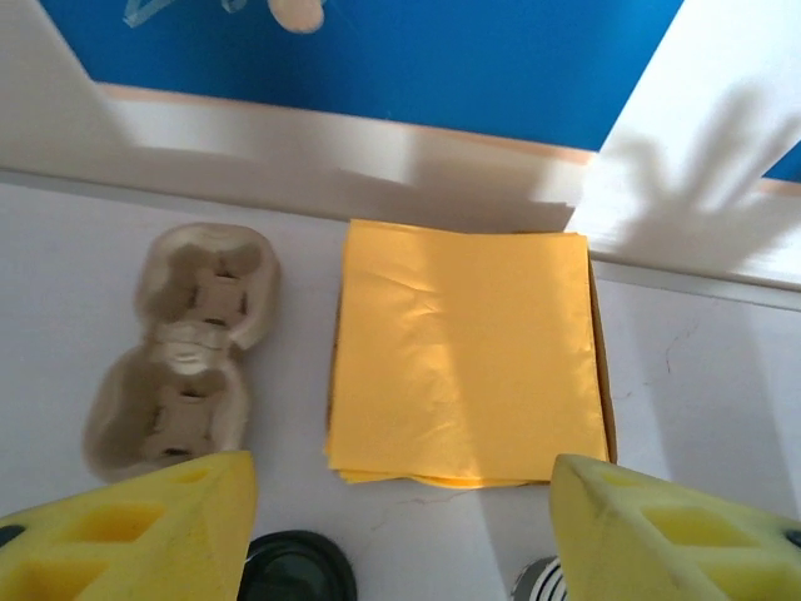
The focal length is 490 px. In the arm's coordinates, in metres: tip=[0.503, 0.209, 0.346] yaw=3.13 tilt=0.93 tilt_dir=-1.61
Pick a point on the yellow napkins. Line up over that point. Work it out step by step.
Yellow napkins: pixel (463, 352)
Where the gripper would land: (390, 527)
Gap right in the image ≈ 0.056 m
Gap up in the image ≈ 0.125 m
Image right, in the arm's axes = (cos(yaw), sin(yaw)) = (cos(3.13), sin(3.13)) = (-1.000, 0.012)
Image up, in the arm's axes = (-sin(yaw), cos(yaw)) = (-0.012, -1.000)
Move = gap right × image right + gap up × image up = 0.056 × (-1.000, 0.012) + 0.125 × (-0.012, -1.000) = (-0.058, -0.124) m
Target = tip + move = (0.503, 0.209) + (-0.058, -0.124) = (0.445, 0.085) m
Length of the move = √((-0.058)² + (-0.124)²) = 0.137 m
Already lined up (within 0.02 m)? 0.137 ≥ 0.02, so no
